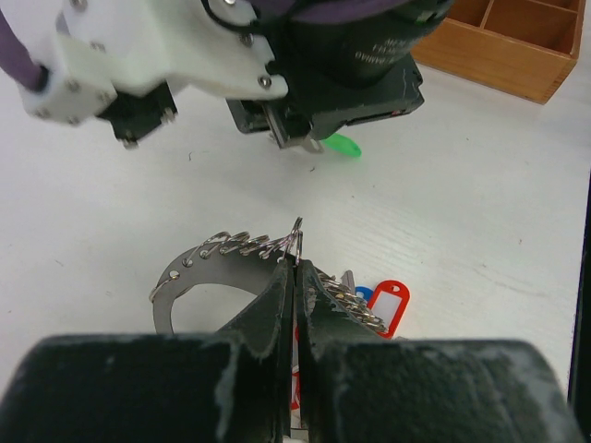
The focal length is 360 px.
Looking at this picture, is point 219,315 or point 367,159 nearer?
point 219,315

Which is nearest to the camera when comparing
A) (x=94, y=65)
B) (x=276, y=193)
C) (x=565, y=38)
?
(x=94, y=65)

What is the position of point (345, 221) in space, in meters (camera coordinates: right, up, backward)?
(0.033, -0.001, -0.270)

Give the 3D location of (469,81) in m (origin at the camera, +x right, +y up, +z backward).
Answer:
(0.173, 0.143, -0.367)

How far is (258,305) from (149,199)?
207 millimetres

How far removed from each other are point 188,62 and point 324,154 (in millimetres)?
192

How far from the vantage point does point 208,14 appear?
0.130 meters

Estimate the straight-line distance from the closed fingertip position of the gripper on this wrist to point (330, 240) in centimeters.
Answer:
11.5

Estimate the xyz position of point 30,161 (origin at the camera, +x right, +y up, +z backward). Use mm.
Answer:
(-216, 47, -285)

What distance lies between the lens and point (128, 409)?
1.16 inches

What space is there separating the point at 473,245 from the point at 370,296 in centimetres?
9.2

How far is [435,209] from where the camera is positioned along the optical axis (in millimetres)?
280

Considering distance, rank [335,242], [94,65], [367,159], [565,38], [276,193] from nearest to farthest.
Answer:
[94,65] → [335,242] → [276,193] → [367,159] → [565,38]

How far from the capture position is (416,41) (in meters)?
0.137

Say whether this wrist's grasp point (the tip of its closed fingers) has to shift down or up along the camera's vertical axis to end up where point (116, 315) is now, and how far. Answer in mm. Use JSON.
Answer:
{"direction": "down", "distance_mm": 40}

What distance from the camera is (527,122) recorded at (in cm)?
33.9

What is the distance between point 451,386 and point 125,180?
29.5cm

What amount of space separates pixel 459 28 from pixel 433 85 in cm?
5.4

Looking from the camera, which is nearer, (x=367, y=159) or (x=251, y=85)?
(x=251, y=85)

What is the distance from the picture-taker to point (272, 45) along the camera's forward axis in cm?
14.7

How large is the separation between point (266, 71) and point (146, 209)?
0.168 metres

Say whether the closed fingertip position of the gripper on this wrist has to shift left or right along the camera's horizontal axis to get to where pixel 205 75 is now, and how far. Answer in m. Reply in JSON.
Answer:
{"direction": "left", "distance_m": 0.031}

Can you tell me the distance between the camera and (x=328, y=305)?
0.315ft

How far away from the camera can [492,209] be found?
0.283 m

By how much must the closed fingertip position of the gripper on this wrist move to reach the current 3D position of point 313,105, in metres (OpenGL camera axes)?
(0.007, 0.066, 0.002)

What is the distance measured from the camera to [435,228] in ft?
0.890

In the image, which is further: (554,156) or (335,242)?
(554,156)
